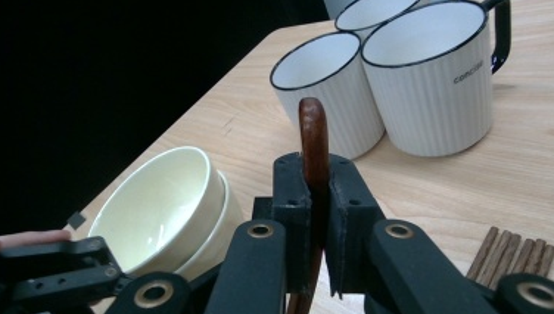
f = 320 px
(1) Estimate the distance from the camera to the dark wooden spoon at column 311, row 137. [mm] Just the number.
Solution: 86
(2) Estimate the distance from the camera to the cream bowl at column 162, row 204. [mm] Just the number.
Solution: 303
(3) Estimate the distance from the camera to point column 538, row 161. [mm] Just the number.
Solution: 220
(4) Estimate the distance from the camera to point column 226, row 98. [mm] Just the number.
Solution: 557
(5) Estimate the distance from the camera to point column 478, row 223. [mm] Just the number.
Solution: 210
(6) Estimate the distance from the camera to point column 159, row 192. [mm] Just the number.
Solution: 302
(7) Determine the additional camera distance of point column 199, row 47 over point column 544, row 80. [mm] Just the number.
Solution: 1168
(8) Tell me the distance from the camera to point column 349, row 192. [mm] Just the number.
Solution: 82
